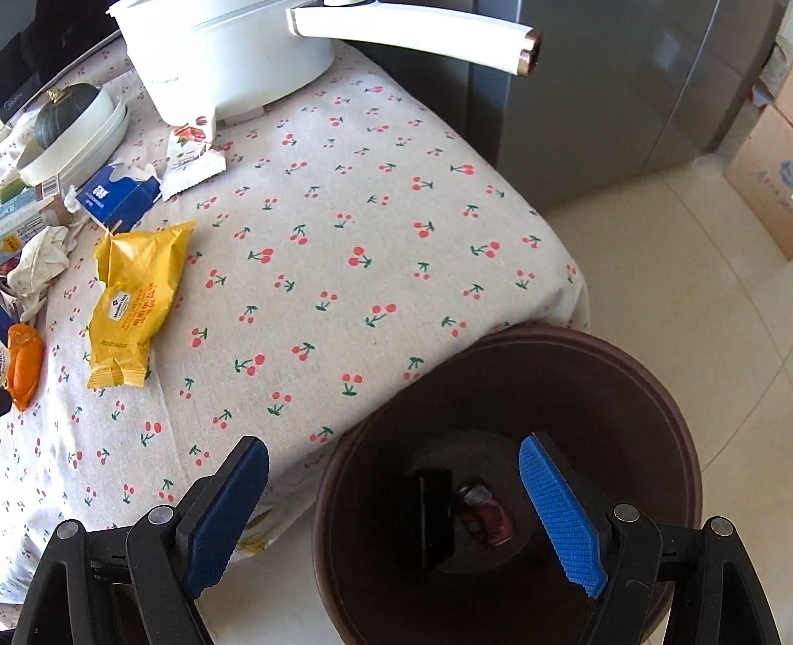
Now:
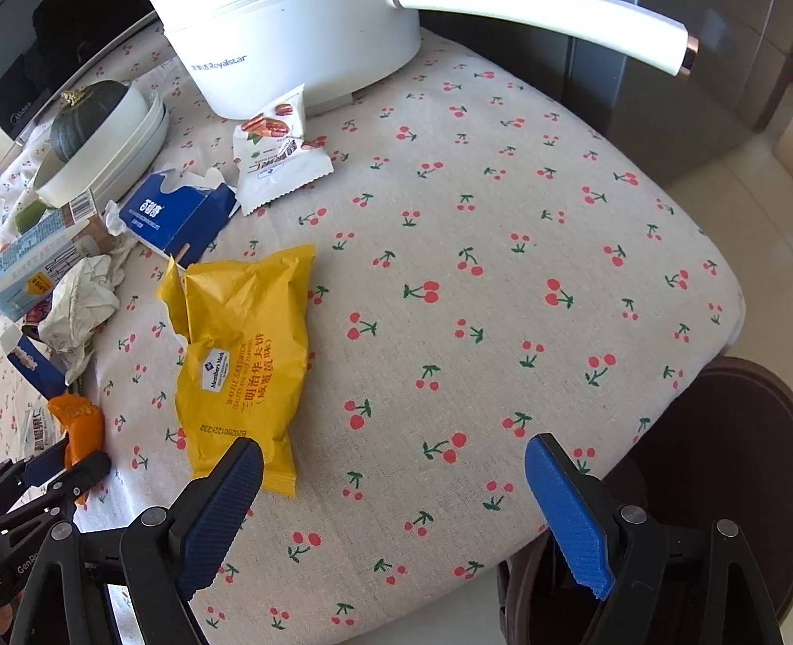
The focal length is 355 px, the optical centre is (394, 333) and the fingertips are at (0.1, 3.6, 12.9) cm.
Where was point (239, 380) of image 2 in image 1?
[132, 313]
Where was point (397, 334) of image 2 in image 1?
[237, 284]
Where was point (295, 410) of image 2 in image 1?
[158, 329]
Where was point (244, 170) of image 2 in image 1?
[169, 167]
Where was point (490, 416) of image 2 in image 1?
[284, 343]
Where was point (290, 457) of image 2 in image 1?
[146, 358]
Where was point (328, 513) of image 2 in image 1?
[168, 408]
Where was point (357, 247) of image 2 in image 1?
[227, 225]
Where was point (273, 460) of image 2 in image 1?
[134, 358]
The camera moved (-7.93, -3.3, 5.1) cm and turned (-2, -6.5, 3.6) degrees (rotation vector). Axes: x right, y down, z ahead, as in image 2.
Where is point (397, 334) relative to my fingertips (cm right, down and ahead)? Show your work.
In image 1: (237, 284)
Lens distortion: too large to triangulate
Depth by eye ≈ 16.4 cm
Right of the camera = (x − centre x) × depth ÷ focal length = (397 − 394) × 16.4 ÷ 355 = 0.1 cm
Down from the camera = (y − centre y) × depth ÷ focal length = (334 − 333) × 16.4 ÷ 355 = 0.0 cm
Offset = (right, down, depth) − fingertips = (0.1, 0.0, 16.4) − (0.1, 3.6, 12.9) = (0.0, -3.6, 3.5) cm
Between the fingers? no
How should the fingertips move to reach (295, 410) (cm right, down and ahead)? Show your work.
In image 1: (158, 329)
Lens distortion: too large to triangulate
Depth by eye ≈ 14.3 cm
Right of the camera ≈ -4.2 cm
Down from the camera ≈ 3.2 cm
Offset = (right, down, depth) − fingertips = (-4.2, 3.2, 14.3) − (0.1, 3.6, 12.9) = (-4.3, -0.4, 1.4) cm
Between the fingers? maybe
